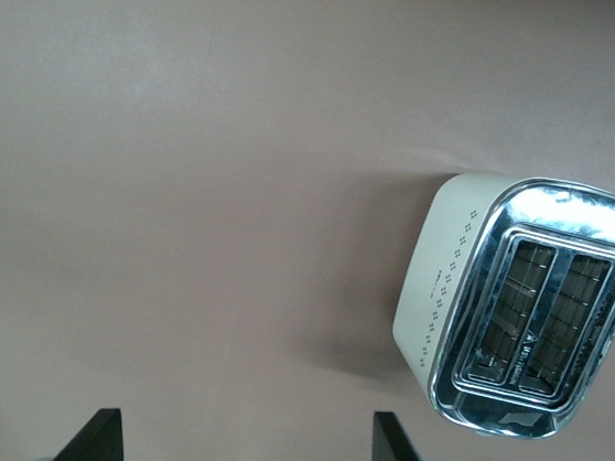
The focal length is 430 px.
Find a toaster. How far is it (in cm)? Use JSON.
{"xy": [513, 301], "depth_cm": 41.0}
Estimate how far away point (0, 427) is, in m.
0.634
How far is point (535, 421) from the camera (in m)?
0.416
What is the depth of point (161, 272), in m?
0.572
